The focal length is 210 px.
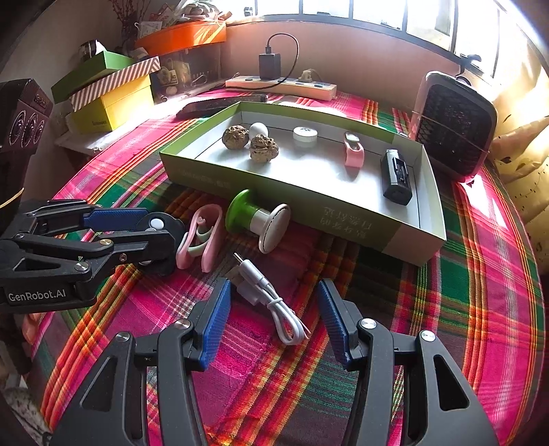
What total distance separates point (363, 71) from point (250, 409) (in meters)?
0.635

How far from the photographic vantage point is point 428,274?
0.127 meters

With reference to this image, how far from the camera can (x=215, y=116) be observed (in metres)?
0.215

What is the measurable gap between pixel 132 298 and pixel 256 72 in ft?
2.175

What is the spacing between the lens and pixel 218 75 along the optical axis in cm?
53.0

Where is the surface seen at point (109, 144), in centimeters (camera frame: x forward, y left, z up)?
(28.8, 31.0, 16.2)

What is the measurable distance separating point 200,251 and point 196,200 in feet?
0.211

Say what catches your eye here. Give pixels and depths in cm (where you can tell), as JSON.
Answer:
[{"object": "power strip", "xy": [281, 86], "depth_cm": 37.3}, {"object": "pink clip", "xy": [353, 154], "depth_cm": 18.8}, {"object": "black lighter", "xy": [396, 178], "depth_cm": 16.2}, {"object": "round white disc", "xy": [304, 134], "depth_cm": 20.8}, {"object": "shallow green box", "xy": [343, 209], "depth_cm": 12.5}, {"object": "small heater", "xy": [453, 130]}]

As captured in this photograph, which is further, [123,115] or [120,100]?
[123,115]

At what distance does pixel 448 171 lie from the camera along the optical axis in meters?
0.198

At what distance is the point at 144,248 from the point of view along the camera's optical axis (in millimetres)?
106

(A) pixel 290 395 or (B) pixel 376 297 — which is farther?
(B) pixel 376 297

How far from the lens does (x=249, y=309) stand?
11.9 centimetres

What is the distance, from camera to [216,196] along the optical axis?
17.7 cm

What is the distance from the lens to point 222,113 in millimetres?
223

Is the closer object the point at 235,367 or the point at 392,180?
the point at 235,367

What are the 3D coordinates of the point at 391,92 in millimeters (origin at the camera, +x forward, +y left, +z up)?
(389, -302, 351)

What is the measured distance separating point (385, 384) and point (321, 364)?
61 millimetres
